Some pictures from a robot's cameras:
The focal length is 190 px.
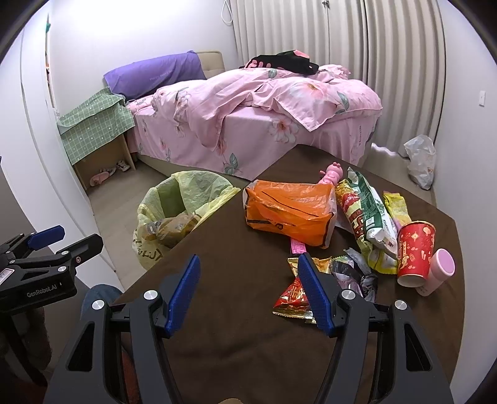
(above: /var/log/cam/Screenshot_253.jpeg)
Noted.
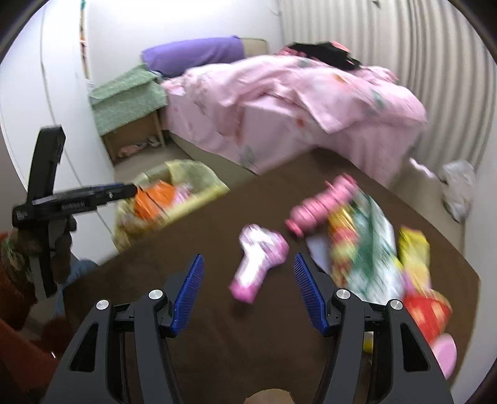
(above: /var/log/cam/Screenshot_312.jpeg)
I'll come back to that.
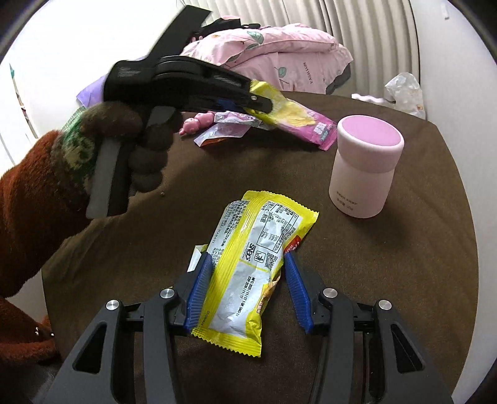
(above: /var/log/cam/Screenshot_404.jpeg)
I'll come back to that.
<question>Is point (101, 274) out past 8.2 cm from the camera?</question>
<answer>Yes.</answer>
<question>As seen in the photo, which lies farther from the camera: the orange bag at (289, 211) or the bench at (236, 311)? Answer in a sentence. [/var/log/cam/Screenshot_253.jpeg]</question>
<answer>The orange bag is the more distant one.</answer>
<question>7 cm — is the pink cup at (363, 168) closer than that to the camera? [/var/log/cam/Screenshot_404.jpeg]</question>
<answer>No.</answer>
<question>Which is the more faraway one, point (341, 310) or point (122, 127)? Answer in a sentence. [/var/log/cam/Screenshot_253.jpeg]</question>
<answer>Point (122, 127) is the farther one.</answer>
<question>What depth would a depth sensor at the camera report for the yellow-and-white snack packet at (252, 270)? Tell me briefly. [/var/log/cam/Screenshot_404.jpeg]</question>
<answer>Maybe 11.3 cm.</answer>
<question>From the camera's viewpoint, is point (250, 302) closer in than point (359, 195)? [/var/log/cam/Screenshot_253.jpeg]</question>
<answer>Yes.</answer>
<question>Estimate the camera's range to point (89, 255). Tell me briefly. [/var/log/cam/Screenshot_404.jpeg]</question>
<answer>Depth: 16.7 cm.</answer>
